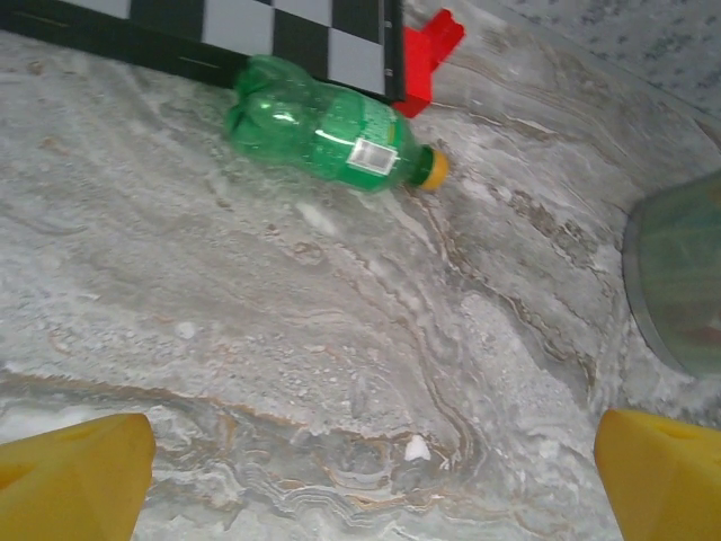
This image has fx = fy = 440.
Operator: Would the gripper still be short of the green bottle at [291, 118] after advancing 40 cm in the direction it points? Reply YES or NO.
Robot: NO
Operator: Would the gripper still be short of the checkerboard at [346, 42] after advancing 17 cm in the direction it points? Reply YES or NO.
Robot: YES
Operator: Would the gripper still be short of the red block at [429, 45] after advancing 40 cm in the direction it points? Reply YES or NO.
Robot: NO
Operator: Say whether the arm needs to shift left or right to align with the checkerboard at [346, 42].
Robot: The checkerboard at [346, 42] lies to the gripper's left.
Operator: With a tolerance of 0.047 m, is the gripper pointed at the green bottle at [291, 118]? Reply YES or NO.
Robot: NO
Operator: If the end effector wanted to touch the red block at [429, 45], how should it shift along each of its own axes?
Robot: Measured from the fingertips in gripper coordinates, the red block at [429, 45] lies 5 cm right, 8 cm up and 33 cm forward.
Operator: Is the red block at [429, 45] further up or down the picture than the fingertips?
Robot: In the picture, the red block at [429, 45] appears further up.
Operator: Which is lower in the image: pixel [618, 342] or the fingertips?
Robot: The fingertips are lower in the image.
